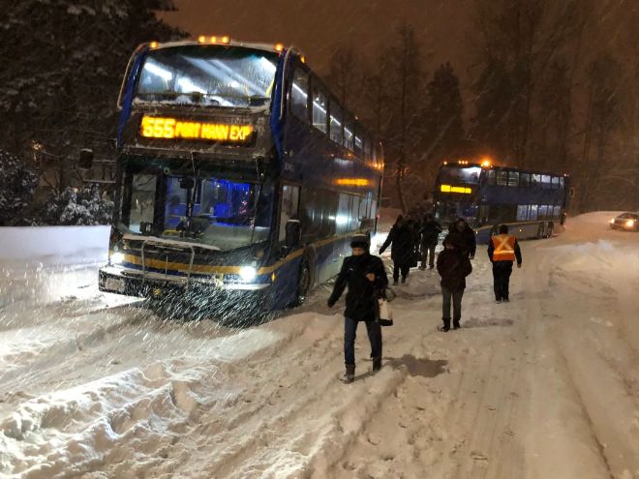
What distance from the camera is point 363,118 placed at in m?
46.4

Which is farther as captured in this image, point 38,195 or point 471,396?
point 38,195

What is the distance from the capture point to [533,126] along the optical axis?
5602 centimetres

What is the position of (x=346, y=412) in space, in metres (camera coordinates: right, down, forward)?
(0.26, 1.71, 5.53)

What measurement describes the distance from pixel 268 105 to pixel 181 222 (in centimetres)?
238

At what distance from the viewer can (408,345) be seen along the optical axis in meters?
8.11

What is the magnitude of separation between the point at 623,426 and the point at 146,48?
343 inches

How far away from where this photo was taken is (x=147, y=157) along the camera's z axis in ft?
29.9

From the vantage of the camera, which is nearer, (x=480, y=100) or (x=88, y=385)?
(x=88, y=385)

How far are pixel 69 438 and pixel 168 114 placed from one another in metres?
5.83

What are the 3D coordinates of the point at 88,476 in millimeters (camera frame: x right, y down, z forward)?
(-1698, 1744, 4109)

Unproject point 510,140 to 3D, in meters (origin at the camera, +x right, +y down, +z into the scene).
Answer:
(18.26, -9.43, 53.77)

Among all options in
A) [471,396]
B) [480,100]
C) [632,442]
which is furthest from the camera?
[480,100]

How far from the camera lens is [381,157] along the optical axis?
2120 centimetres

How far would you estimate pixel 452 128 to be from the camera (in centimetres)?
6183

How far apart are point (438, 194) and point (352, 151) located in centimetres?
1441

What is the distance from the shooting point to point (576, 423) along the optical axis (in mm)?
5556

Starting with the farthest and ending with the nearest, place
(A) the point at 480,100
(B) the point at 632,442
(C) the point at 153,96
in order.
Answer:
(A) the point at 480,100, (C) the point at 153,96, (B) the point at 632,442

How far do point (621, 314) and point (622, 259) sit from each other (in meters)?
10.3

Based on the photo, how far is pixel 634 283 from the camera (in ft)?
48.4

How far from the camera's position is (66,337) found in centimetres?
759

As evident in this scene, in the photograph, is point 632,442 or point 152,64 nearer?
point 632,442

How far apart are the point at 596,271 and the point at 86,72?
1985 centimetres
